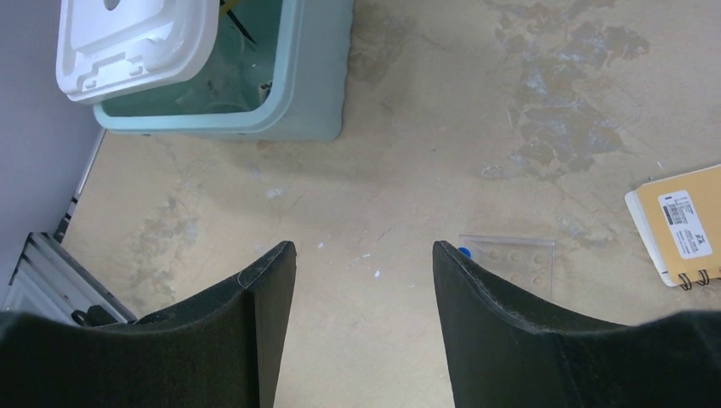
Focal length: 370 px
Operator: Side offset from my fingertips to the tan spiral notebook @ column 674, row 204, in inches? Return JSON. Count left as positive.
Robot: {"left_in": -9.4}
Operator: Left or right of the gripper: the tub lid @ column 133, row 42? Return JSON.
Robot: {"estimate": "left"}
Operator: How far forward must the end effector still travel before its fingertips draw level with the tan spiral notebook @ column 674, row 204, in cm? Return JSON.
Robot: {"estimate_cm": 9.8}
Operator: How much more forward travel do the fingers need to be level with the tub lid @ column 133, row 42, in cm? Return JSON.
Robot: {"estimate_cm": 18.6}
